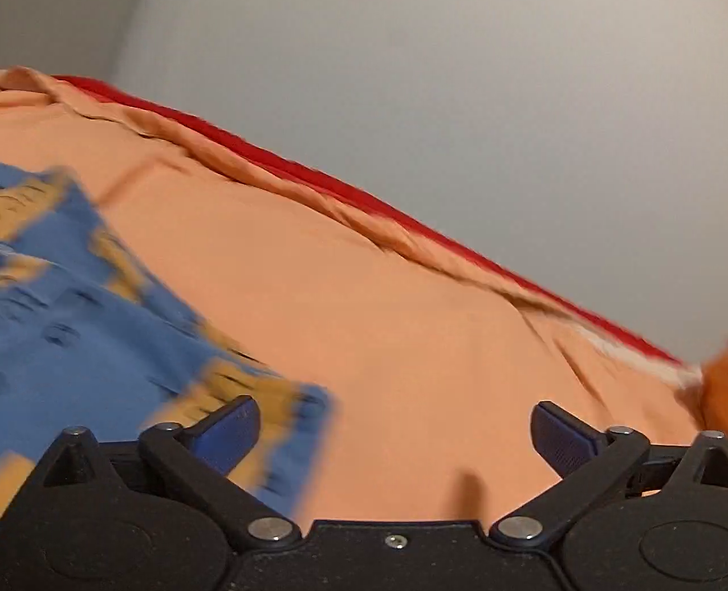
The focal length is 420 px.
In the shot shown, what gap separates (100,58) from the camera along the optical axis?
46.50 inches

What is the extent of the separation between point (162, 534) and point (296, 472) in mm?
92

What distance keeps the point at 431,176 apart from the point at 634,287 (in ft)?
2.788

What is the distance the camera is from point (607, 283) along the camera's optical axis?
1348 mm

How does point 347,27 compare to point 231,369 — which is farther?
point 347,27

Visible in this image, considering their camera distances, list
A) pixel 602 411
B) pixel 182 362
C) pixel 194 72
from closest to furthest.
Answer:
pixel 182 362
pixel 602 411
pixel 194 72

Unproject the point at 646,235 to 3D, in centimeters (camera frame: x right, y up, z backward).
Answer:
(98.4, 21.9, -125.2)

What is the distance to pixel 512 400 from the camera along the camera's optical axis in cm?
25.6

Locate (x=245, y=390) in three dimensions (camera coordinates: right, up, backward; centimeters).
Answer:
(-4.6, -3.6, -15.6)

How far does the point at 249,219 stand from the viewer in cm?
31.9

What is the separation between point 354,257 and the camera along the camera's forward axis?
1.119 ft

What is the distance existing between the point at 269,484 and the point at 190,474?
0.062 m

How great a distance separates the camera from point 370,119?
4.049 ft

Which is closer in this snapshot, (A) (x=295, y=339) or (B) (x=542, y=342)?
(A) (x=295, y=339)

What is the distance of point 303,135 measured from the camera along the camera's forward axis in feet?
4.193

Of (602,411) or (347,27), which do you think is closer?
(602,411)

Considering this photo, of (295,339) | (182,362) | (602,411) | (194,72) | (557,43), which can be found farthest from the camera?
(194,72)

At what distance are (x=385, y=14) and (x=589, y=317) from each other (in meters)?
1.078

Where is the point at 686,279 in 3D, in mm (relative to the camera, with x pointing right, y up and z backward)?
(1221, 68, -1289)

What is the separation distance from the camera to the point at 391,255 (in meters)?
0.385

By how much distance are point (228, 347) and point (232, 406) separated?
0.227 ft

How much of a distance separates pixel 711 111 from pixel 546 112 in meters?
0.667

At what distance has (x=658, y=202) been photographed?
47.06 inches
